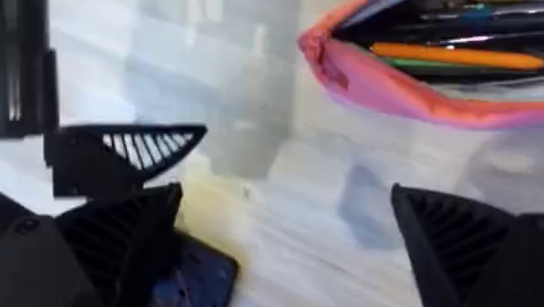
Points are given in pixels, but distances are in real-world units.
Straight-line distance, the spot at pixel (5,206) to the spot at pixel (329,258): 43.8 centimeters.
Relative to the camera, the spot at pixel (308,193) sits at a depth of 42.2 centimeters.
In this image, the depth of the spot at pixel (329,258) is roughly 41.6 centimeters.
